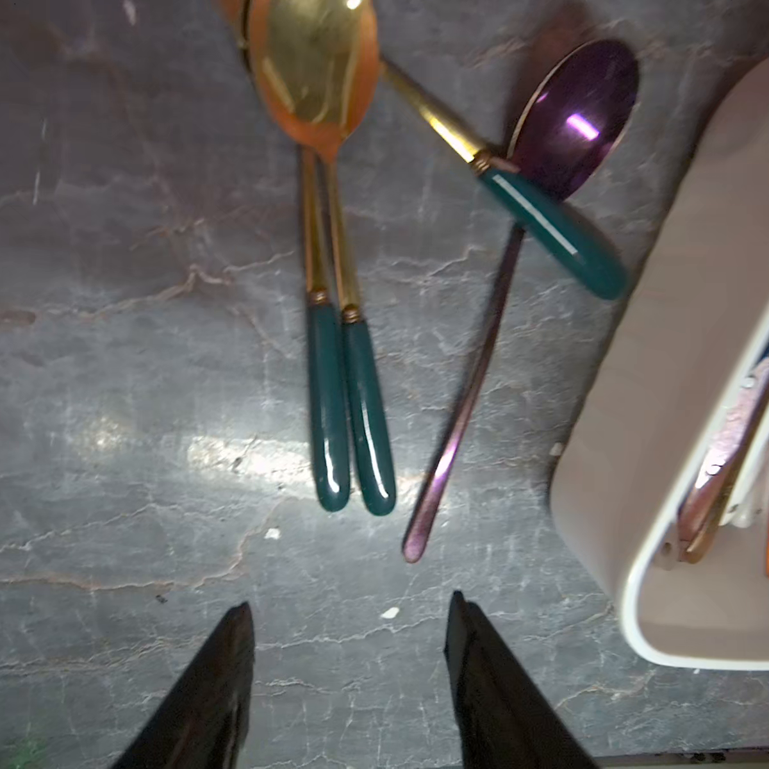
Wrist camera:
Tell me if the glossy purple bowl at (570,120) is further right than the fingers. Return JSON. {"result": true}
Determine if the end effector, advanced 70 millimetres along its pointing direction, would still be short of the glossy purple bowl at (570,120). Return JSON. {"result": true}
